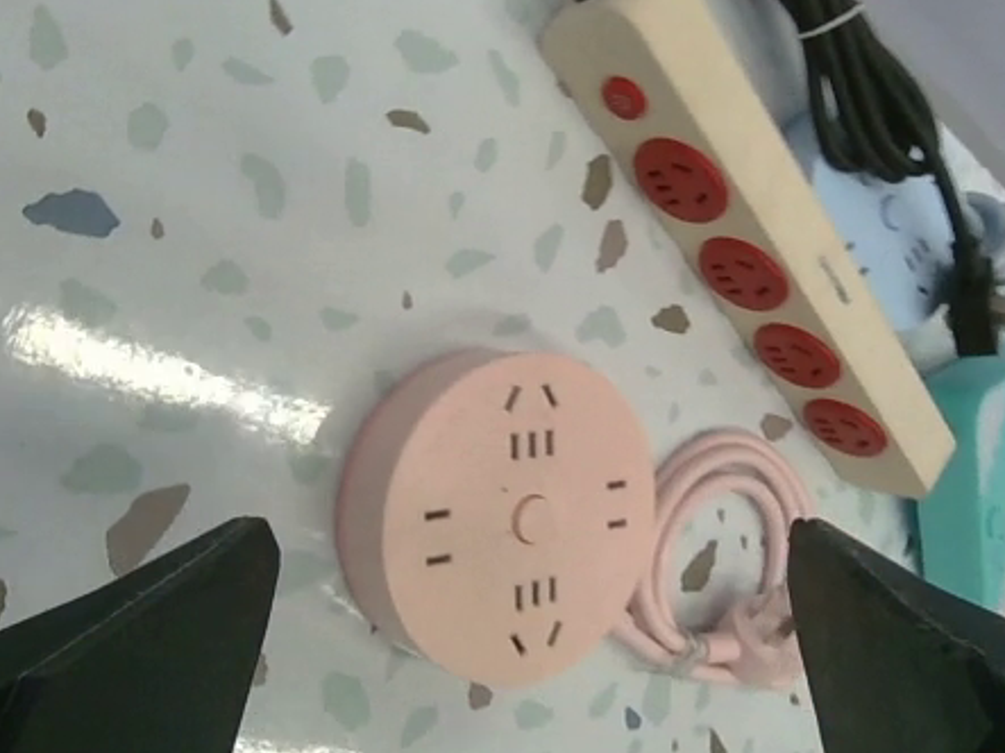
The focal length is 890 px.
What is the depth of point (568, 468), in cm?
27.1
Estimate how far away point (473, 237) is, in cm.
28.1
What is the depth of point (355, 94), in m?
0.254
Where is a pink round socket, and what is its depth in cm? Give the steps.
Pixel: (495, 504)
Edge pixels: (494, 352), (494, 686)
Size in the image = 686 − 352 = 334 px
Actual size ≈ 9.8 cm
Distance = focal length × actual size ÷ size in the image = 890 × 9.8 ÷ 334 = 26.1 cm
